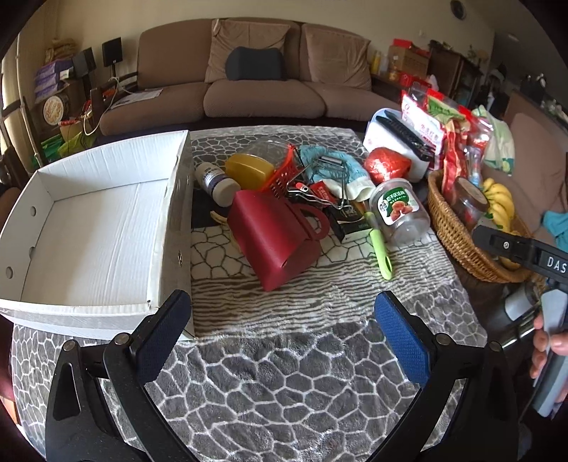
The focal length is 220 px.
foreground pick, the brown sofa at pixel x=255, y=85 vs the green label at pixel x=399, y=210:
the green label
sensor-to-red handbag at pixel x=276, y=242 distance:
9.0 in
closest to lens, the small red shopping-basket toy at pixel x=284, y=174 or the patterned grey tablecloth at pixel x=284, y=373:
the patterned grey tablecloth
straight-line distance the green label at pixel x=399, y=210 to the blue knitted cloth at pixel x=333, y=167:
7.0 in
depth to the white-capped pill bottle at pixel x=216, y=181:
13.1 in
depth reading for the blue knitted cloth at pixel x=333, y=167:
16.7 in
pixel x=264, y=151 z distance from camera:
14.8 in
